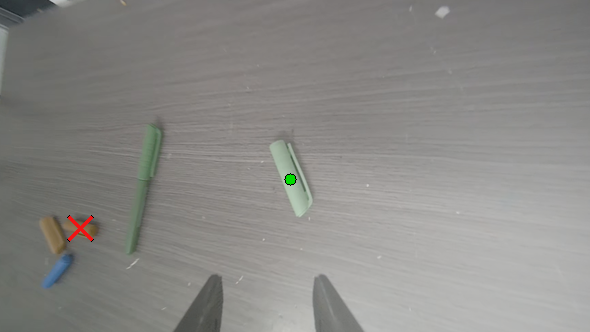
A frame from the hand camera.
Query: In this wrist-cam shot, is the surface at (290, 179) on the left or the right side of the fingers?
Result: Right
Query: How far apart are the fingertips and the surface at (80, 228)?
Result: 12.2in
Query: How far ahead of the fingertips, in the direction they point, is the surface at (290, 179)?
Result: 3.6in
